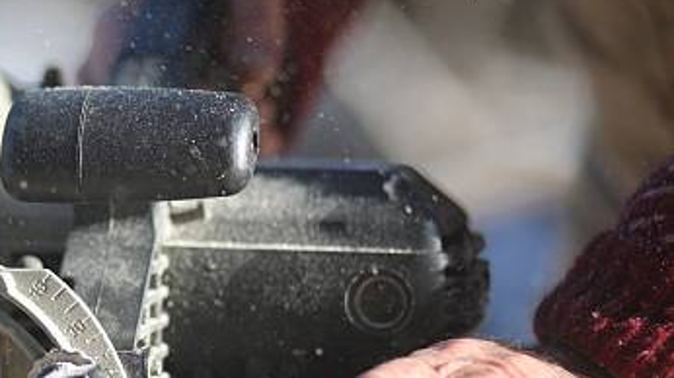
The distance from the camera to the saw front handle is 98.6 cm.
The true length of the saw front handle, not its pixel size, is 9.0 cm.
